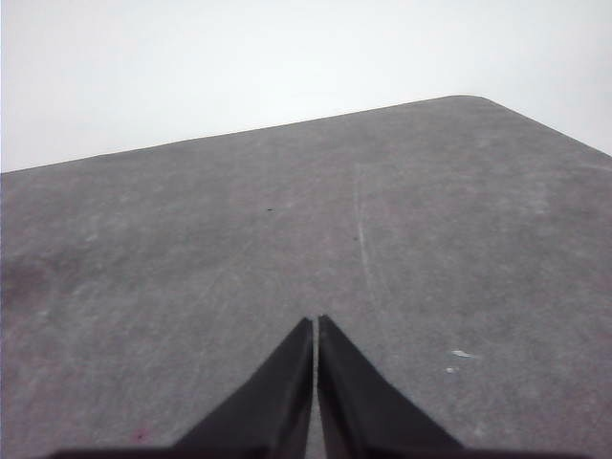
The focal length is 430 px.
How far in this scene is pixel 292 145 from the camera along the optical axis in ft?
2.031

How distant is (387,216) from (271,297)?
149 mm

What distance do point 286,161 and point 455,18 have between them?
0.360m

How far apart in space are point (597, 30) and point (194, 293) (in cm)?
76.2

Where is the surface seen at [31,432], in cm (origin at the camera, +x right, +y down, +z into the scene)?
(-16.7, 12.1, 25.4)

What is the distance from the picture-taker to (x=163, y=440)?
0.790 feet

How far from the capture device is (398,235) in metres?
0.387

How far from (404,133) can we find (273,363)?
554 mm

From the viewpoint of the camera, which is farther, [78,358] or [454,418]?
[78,358]

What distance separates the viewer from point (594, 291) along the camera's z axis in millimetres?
299

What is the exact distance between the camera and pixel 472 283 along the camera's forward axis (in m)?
0.321

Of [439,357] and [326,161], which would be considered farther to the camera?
[326,161]

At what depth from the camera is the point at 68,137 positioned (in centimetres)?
66.7

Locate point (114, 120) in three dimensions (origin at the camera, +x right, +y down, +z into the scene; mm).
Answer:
(-307, -165, 668)

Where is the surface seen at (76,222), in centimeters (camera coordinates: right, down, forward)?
(-26.7, -0.7, 48.7)

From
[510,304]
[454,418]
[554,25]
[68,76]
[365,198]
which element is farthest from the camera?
[554,25]

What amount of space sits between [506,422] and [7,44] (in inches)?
28.80

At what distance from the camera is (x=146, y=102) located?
663 mm

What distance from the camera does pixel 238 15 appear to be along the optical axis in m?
0.625

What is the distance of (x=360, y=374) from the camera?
0.297 feet

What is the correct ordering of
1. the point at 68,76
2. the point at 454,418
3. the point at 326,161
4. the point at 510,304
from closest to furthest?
the point at 454,418, the point at 510,304, the point at 326,161, the point at 68,76

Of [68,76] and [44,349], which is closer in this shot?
[44,349]

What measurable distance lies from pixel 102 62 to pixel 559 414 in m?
0.678
